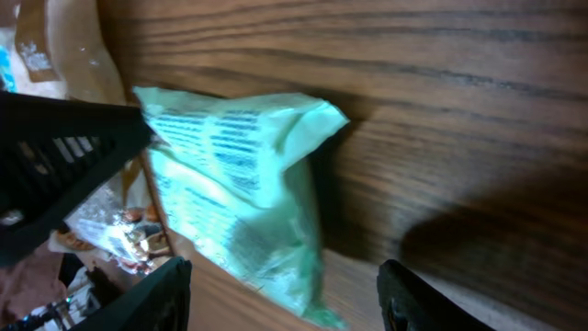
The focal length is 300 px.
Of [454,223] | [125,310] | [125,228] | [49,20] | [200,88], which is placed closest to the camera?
[125,310]

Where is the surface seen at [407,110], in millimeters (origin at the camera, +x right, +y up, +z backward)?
(31, 14, -80)

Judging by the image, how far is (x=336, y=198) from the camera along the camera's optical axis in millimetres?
107

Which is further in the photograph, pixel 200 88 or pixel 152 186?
pixel 152 186

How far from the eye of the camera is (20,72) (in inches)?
9.21

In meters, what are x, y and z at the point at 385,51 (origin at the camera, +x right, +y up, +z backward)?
(0.025, 0.030, -0.078)

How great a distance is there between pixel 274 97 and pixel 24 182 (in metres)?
0.109

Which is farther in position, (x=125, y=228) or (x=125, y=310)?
(x=125, y=228)

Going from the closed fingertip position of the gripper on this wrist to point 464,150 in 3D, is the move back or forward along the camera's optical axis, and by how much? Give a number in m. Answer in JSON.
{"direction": "back", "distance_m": 0.020}

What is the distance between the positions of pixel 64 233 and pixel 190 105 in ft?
0.842

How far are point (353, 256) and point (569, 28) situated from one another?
0.288 feet

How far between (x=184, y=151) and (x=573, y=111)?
4.55 inches

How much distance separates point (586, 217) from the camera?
0.064 metres

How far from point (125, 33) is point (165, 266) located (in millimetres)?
137

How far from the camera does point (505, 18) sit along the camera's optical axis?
6.1 cm

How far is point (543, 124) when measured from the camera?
0.063m

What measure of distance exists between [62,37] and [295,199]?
181mm

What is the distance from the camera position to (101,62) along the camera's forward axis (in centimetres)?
17.7

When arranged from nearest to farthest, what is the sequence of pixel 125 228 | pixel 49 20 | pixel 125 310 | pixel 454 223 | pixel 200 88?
pixel 125 310 → pixel 454 223 → pixel 200 88 → pixel 49 20 → pixel 125 228

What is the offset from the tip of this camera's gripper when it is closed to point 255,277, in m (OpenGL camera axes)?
(-0.012, -0.004, -0.008)

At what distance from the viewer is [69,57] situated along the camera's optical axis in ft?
0.578

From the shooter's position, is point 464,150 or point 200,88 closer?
point 464,150

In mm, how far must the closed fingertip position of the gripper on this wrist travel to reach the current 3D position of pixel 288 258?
5

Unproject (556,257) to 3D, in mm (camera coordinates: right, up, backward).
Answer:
(63, -22, -70)

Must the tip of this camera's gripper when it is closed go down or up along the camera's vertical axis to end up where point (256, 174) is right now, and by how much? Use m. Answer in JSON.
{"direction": "up", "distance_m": 0.032}

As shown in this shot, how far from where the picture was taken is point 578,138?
0.198 feet

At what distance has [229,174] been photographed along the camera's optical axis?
100 mm
